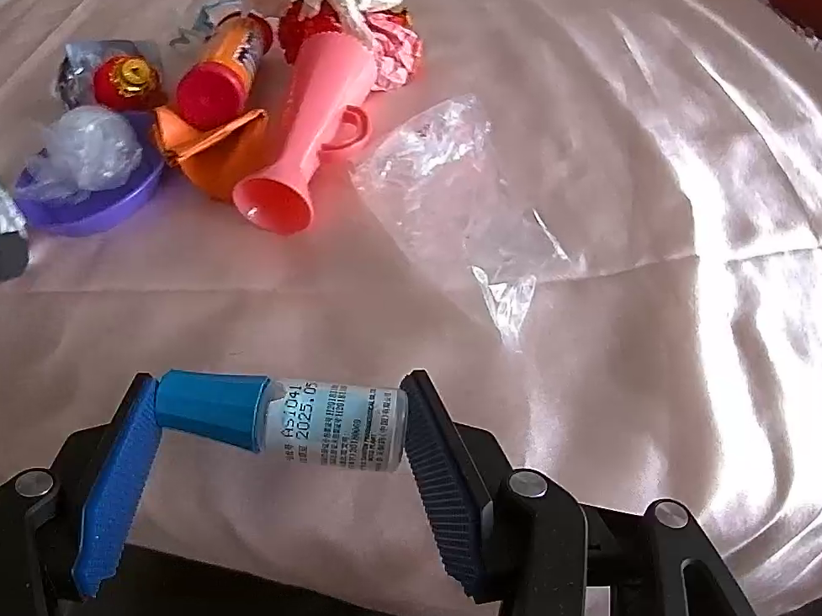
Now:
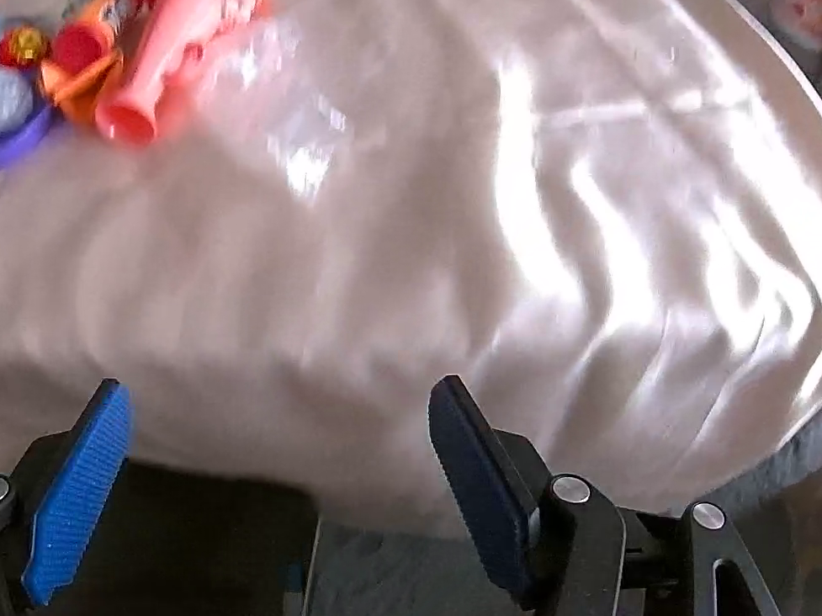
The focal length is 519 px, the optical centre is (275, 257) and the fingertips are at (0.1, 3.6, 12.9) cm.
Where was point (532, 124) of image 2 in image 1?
[724, 257]
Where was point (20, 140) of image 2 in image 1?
[123, 203]
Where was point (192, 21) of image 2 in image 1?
[348, 80]
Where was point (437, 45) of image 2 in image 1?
[620, 145]
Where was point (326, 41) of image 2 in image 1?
[498, 124]
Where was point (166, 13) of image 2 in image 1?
[319, 66]
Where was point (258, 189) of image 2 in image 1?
[449, 318]
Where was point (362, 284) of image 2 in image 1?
[573, 462]
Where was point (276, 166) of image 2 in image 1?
[473, 289]
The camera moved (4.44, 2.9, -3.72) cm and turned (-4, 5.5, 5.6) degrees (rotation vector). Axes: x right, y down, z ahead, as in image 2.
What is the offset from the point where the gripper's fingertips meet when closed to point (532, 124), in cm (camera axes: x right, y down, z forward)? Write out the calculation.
Match in image 1: (724, 257)
Lens distortion: too large to triangulate
Depth by eye ≈ 18.6 cm
Right of the camera ≈ 10.4 cm
Down from the camera ≈ -5.4 cm
Offset = (right, down, depth) - fingertips = (10.4, -5.4, 18.6) - (0.1, 3.6, 12.9) = (10.3, -9.0, 5.7) cm
Between the fingers? no
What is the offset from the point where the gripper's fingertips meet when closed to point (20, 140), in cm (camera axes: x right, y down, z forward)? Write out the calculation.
Match in image 1: (123, 203)
Lens distortion: too large to triangulate
Depth by eye ≈ 22.8 cm
Right of the camera ≈ -12.5 cm
Down from the camera ≈ -5.7 cm
Offset = (right, down, depth) - fingertips = (-12.5, -5.7, 22.8) - (0.1, 3.6, 12.9) = (-12.6, -9.3, 9.9) cm
Between the fingers? no
